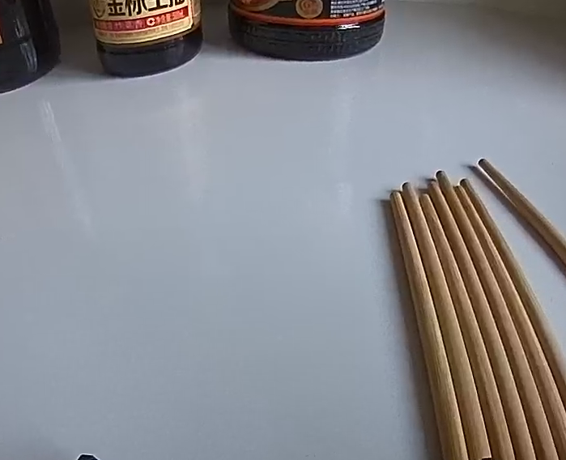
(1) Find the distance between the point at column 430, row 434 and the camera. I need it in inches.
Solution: 5.0 in
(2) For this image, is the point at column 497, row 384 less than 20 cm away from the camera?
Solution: yes
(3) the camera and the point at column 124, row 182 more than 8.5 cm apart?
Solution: yes
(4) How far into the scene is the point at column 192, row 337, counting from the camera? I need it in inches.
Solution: 5.9 in
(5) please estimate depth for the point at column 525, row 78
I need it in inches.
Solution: 11.7 in
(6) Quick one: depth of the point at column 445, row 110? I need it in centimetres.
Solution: 25.3 cm
